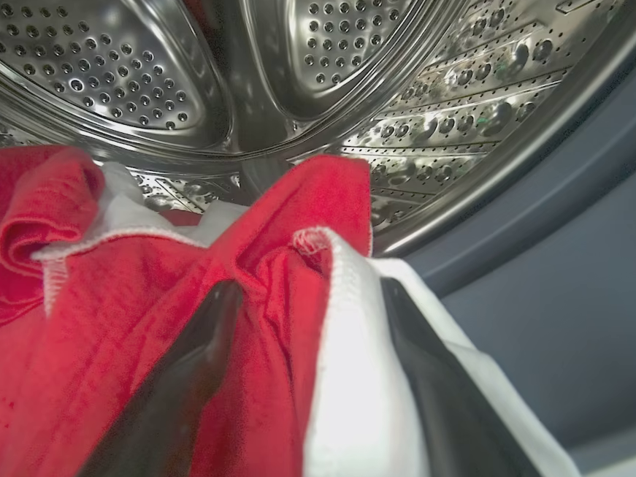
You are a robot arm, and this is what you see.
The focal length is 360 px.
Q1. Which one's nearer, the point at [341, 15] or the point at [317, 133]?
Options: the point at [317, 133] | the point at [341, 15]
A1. the point at [341, 15]

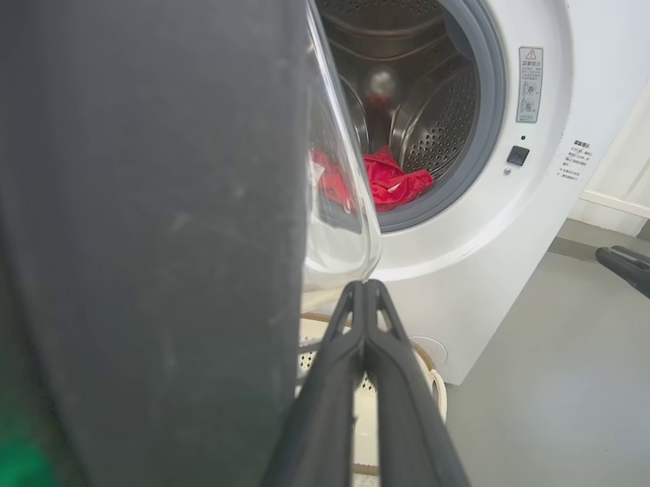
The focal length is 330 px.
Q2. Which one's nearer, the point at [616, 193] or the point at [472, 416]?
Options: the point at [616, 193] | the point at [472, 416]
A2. the point at [472, 416]

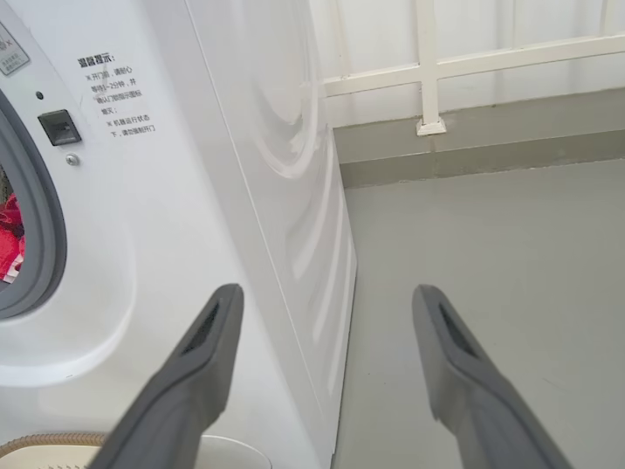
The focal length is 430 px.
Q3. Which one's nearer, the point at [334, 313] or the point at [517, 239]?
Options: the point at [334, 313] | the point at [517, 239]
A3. the point at [334, 313]

